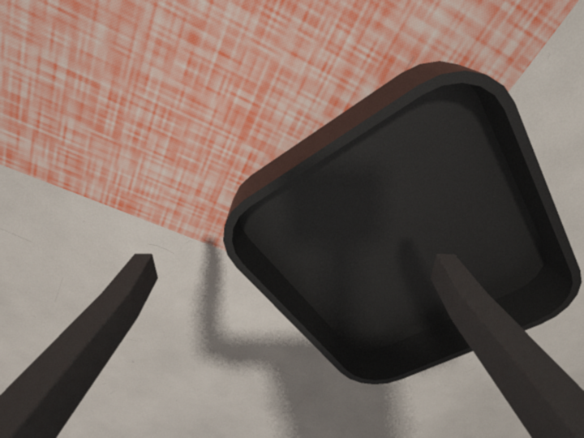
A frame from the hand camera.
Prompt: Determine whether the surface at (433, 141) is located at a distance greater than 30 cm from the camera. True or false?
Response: False.

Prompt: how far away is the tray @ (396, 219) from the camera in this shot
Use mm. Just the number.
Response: 172

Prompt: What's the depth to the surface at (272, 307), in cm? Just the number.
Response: 21.0

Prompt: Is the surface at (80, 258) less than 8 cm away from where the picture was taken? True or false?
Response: False.

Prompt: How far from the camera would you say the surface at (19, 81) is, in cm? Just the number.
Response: 14.5

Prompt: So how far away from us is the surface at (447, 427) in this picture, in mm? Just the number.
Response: 270

